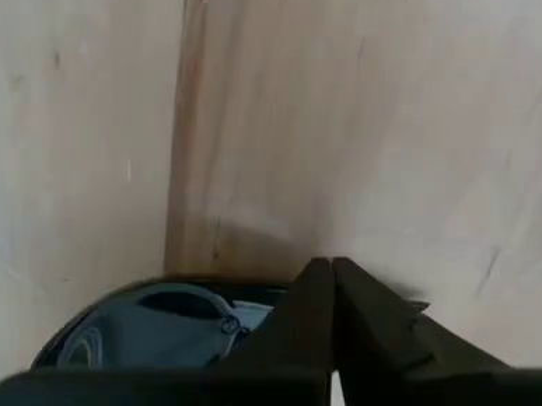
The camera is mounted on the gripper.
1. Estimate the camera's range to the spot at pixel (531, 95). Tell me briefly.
Looks like 0.098 metres.
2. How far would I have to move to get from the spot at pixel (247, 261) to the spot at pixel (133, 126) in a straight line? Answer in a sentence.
I get 0.042 metres.
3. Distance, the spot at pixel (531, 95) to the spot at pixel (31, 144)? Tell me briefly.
approx 0.108 metres
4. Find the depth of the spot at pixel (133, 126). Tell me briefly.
0.095 metres.
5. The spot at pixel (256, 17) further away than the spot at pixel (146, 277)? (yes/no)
no
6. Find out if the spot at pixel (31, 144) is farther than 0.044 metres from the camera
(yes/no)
yes
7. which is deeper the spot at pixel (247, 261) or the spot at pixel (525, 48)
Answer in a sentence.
The spot at pixel (247, 261) lies farther out.
